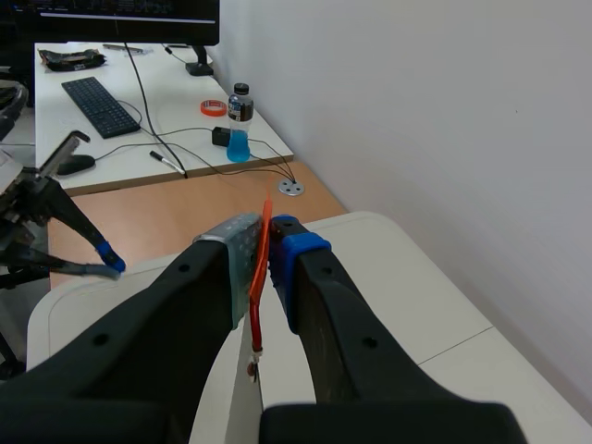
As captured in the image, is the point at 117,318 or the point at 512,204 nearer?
the point at 117,318

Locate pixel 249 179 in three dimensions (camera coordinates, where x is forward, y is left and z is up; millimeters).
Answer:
(1015, 145, 111)

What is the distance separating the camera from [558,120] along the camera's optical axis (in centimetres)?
49.8

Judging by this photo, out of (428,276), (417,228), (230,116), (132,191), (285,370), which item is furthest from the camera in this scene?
(230,116)

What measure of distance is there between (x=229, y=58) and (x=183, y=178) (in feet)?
2.371

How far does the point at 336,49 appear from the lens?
874mm

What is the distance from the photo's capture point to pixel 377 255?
0.569 m

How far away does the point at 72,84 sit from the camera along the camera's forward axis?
121.4 centimetres

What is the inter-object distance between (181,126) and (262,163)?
0.988 feet

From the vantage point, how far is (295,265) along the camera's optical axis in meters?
0.101

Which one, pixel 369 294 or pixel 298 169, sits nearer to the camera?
pixel 369 294

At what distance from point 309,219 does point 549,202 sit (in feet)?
1.742

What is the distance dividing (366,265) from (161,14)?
1.091 meters

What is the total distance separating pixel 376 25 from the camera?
2.447 feet

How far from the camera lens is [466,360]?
0.456m

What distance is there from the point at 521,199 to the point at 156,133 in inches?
38.42

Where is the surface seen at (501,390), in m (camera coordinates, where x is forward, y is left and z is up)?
(0.432, -0.243, -0.207)

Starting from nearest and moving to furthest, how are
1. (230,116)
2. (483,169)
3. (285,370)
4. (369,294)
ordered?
(285,370), (369,294), (483,169), (230,116)

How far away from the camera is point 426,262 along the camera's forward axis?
1.888 ft

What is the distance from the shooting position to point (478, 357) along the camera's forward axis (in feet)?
1.512

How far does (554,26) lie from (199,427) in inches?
25.62

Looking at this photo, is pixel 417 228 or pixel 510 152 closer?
pixel 510 152

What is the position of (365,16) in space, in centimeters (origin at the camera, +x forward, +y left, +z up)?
(76.6, -13.8, 43.5)
